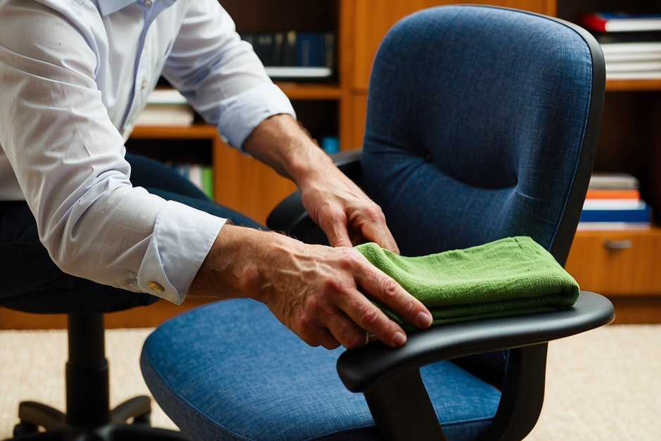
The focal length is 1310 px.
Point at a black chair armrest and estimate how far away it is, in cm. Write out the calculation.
Location: (470, 340)
Endpoints: (337, 371), (612, 308)
Span in the image = √((612 − 337)² + (371 − 308)²) = 282 px
Physical span ≈ 27.1 cm
Distance = focal length × physical span / span in the image = 1310 × 27.1 / 282 = 125.9 cm
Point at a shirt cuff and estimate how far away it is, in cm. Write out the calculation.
Location: (177, 250)
Endpoints: (155, 295), (197, 209)
Span in the image = √((197 − 155)² + (295 − 209)²) = 96 px
Physical span ≈ 9.8 cm
Distance = focal length × physical span / span in the image = 1310 × 9.8 / 96 = 133.7 cm
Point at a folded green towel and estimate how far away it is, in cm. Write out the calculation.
Location: (480, 280)
Endpoints: (356, 247), (577, 285)
Span in the image = √((577 − 356)² + (285 − 247)²) = 224 px
Physical span ≈ 22.3 cm
Distance = focal length × physical span / span in the image = 1310 × 22.3 / 224 = 130.4 cm
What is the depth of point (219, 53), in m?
1.760
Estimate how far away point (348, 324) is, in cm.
126.3
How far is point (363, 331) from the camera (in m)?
1.261
